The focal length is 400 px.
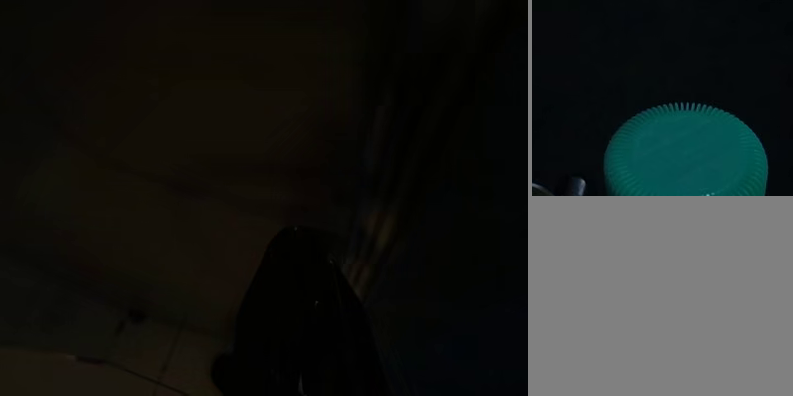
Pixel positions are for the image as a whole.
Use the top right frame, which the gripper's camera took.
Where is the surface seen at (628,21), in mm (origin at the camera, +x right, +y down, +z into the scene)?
(-52, -114, 610)

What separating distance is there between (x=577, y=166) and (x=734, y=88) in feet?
0.838

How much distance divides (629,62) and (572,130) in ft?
0.432

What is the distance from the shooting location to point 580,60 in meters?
0.596

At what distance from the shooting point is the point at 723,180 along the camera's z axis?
6.4 cm

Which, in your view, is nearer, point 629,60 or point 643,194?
point 643,194

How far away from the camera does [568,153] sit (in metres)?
0.571

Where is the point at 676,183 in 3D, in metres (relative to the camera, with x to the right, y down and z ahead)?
(0.002, 0.014, 0.063)

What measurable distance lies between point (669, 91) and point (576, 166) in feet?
0.571

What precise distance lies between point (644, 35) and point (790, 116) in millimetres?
243

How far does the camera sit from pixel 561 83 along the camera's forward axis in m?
0.589

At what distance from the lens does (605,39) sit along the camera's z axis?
60.4cm

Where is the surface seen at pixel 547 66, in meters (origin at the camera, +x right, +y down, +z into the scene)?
(-0.172, -0.047, 0.593)

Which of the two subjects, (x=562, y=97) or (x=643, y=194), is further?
(x=562, y=97)

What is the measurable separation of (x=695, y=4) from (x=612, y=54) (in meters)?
0.146

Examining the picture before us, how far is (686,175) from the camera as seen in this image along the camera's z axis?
6.3cm

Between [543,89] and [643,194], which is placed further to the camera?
[543,89]

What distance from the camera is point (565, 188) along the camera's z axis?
1.805ft

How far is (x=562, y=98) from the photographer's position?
0.585 metres

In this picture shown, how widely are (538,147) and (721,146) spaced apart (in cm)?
54.1

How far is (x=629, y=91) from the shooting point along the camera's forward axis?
58.9 centimetres
